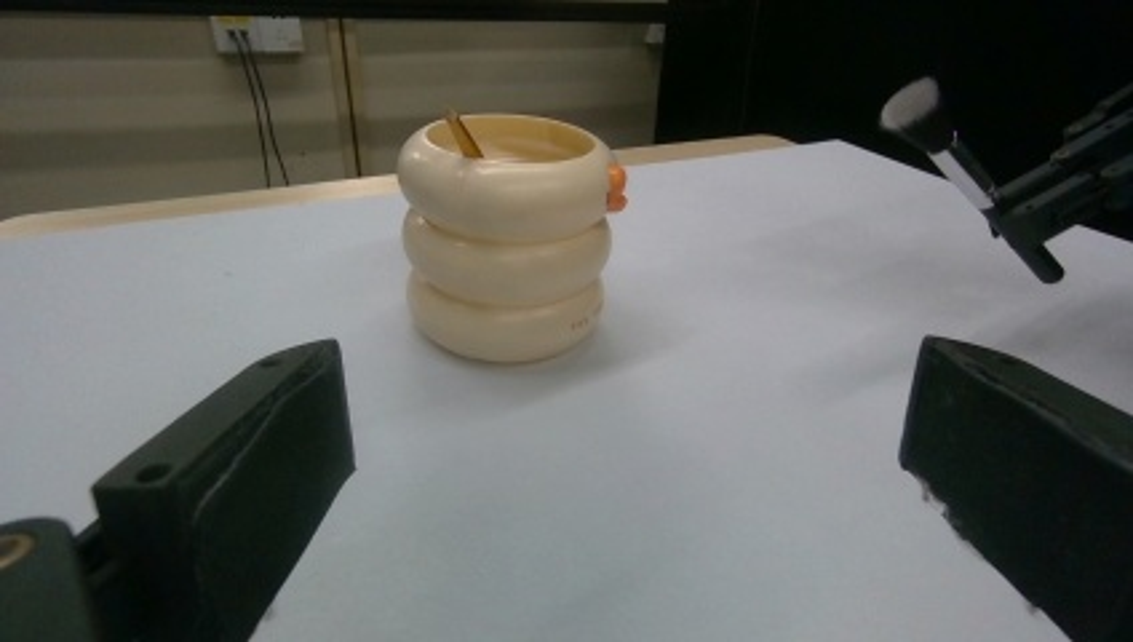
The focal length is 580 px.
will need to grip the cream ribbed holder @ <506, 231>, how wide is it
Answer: 95 mm
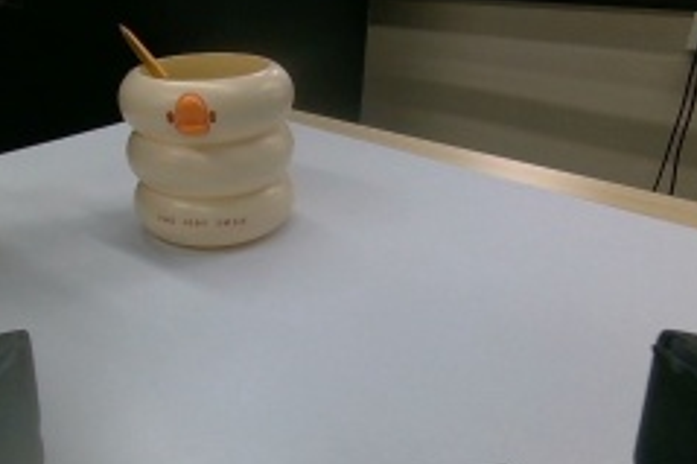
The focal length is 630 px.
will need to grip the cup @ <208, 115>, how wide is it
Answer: 95 mm
